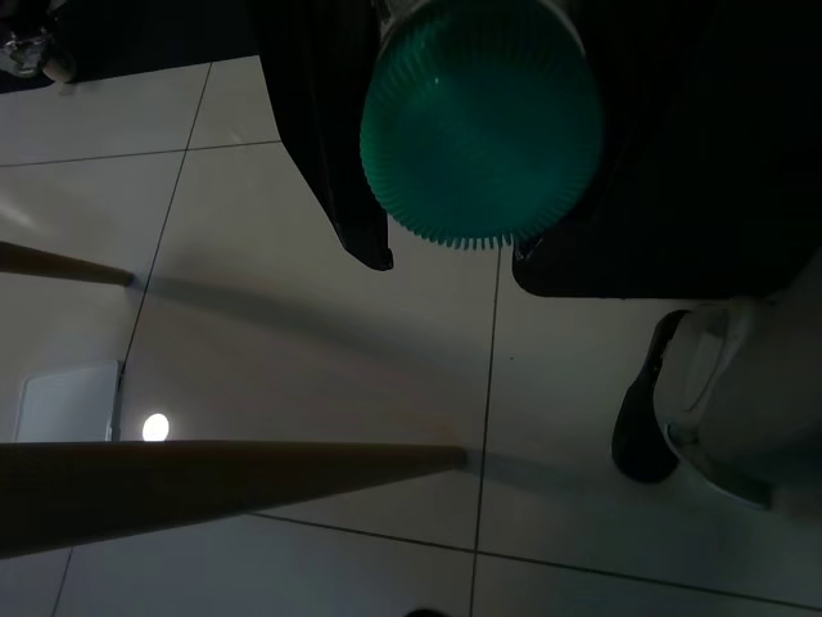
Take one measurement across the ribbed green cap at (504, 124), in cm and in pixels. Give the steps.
True span ≈ 3.3 cm
Endpoints: (361, 124), (603, 124)
Span in pixels = 603 - 361 = 242 px
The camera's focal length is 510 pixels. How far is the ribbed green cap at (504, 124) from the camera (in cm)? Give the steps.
Depth = focal length · true span / span in pixels = 510 · 3.3 / 242 = 7.0 cm
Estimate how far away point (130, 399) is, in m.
0.803
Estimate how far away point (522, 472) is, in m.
0.592
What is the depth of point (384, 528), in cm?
61.8
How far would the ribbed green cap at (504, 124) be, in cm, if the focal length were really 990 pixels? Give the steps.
Depth = focal length · true span / span in pixels = 990 · 3.3 / 242 = 13.5 cm
